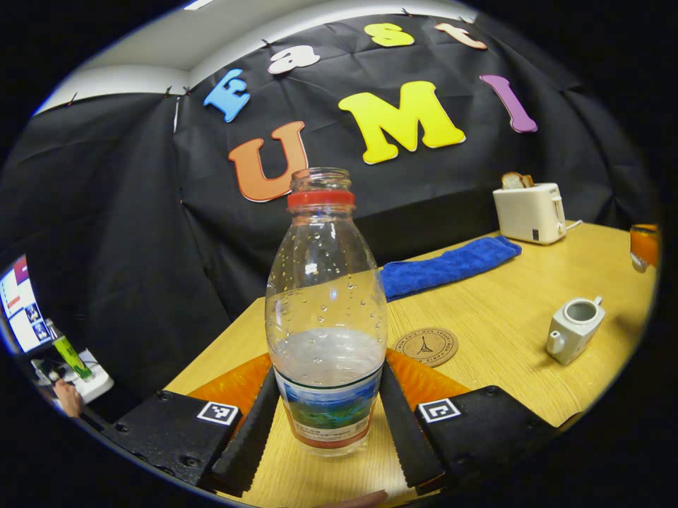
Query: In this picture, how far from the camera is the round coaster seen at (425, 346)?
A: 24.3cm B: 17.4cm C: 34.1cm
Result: A
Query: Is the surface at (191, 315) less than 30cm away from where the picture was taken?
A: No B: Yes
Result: A
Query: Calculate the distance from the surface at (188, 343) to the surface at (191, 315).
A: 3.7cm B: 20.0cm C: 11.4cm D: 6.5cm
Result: C
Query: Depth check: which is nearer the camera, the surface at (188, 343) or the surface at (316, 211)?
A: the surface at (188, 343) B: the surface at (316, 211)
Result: B
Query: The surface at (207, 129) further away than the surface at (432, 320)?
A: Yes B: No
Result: A
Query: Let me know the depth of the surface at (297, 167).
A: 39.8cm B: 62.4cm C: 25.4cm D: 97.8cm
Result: B
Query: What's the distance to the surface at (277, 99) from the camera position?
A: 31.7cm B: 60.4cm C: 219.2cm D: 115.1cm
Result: B
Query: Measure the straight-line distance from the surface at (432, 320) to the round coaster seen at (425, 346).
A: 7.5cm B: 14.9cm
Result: A
